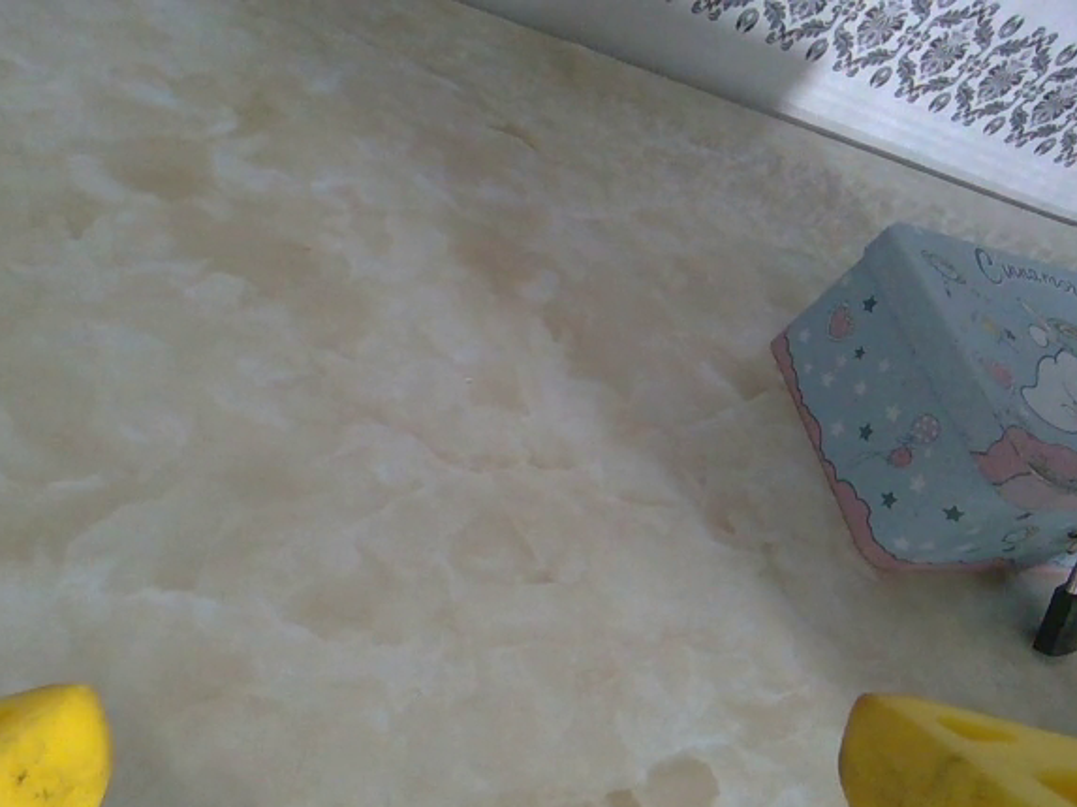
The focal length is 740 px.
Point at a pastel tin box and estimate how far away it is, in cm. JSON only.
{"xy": [935, 367], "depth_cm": 27.9}
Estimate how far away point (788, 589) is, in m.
0.278
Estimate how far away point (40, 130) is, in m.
0.259
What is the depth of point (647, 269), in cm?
35.3
